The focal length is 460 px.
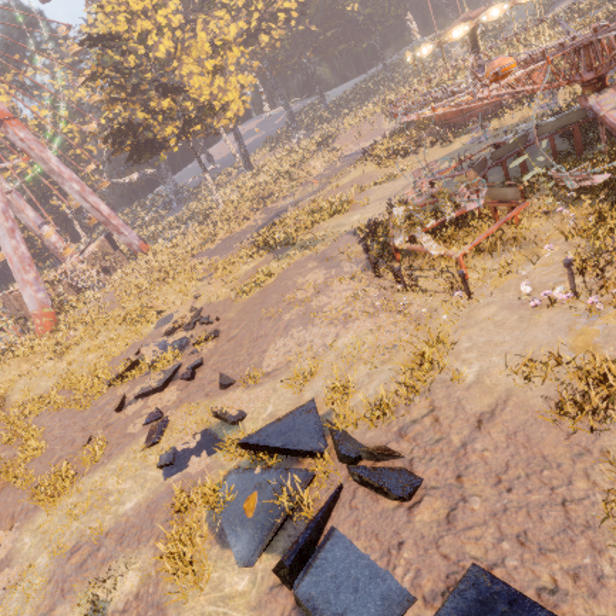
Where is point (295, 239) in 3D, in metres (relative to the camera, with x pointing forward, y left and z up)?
(22.44, 0.76, 3.21)

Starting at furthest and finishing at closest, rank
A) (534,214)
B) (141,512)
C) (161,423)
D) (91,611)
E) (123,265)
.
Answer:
(123,265)
(534,214)
(161,423)
(141,512)
(91,611)

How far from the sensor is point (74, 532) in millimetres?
9238

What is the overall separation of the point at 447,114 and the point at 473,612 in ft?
105

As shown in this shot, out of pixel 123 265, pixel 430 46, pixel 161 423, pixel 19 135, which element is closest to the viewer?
pixel 161 423

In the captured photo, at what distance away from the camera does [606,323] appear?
8.13 m

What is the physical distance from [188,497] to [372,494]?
3777mm

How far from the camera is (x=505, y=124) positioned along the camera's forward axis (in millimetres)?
25474

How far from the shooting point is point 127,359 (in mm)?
18645

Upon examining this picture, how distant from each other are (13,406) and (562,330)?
2141 centimetres

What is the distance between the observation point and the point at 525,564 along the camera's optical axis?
5.41m

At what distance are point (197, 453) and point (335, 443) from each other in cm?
357

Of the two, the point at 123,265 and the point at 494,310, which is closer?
the point at 494,310

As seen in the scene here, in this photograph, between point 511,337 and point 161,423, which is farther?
point 161,423

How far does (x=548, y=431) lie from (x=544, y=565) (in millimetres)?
2147

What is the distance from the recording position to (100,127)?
71694 mm

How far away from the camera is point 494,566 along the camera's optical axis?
5.50 m

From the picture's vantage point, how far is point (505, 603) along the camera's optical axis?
197 inches

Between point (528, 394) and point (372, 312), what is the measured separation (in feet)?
16.5

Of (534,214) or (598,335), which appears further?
(534,214)

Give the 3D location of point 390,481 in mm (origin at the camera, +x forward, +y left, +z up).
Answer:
(7095, -1244, -2723)

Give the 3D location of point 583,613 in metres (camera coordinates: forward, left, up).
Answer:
(4.77, -2.77, -3.13)

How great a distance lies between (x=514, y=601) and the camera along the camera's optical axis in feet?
16.4
